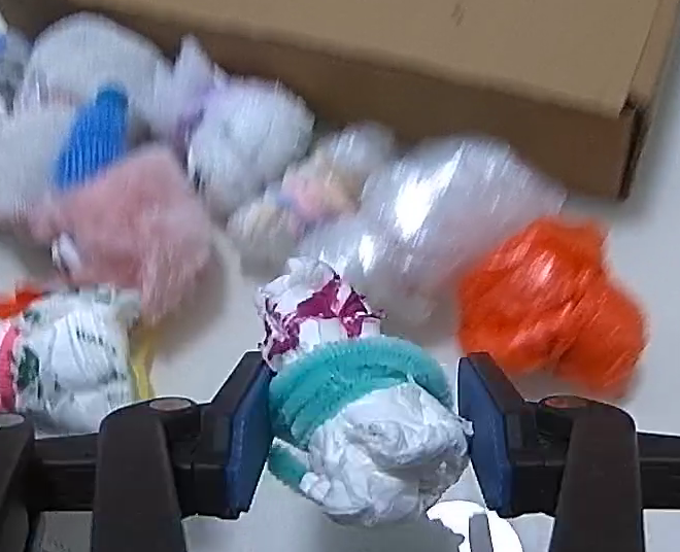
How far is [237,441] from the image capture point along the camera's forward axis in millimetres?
104

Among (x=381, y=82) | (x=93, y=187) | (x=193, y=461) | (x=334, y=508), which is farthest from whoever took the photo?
(x=381, y=82)

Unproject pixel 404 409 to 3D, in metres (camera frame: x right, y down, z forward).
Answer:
(0.010, 0.022, 0.125)

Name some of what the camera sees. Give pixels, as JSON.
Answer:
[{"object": "teal band", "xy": [341, 378]}]

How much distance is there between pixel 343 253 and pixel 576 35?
153 mm

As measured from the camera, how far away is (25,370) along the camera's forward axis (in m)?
0.177

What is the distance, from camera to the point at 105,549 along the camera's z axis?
0.220 feet

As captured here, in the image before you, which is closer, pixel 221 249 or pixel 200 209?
pixel 200 209

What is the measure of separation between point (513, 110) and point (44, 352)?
0.517ft

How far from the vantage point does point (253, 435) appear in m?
0.116

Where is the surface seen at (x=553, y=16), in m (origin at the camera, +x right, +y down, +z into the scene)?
(0.092, -0.110, 0.306)

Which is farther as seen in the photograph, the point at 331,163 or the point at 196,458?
the point at 331,163

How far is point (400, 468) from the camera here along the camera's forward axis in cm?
12.2

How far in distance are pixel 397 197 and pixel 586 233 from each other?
57mm

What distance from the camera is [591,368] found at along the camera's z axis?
0.675 ft

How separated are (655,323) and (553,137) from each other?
0.226 feet

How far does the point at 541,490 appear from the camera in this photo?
97 millimetres

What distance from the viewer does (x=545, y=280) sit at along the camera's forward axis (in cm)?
20.8
